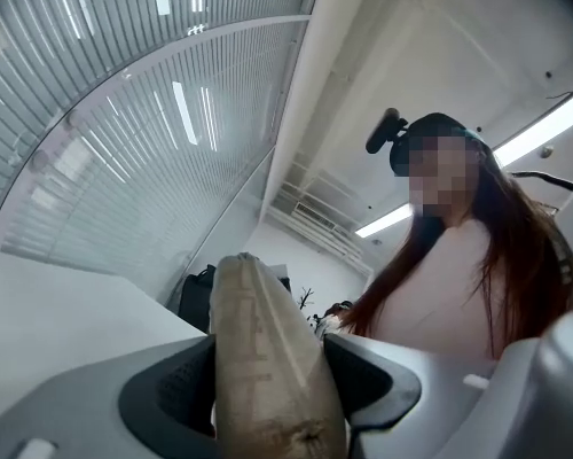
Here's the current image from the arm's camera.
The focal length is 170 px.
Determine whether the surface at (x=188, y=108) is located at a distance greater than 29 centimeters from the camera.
yes
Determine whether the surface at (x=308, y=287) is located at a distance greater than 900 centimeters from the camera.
no
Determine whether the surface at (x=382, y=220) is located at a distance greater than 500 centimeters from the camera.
no
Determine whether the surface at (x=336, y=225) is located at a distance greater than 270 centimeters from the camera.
yes
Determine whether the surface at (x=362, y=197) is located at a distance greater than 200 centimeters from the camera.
yes
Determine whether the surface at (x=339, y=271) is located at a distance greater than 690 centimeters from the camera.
no
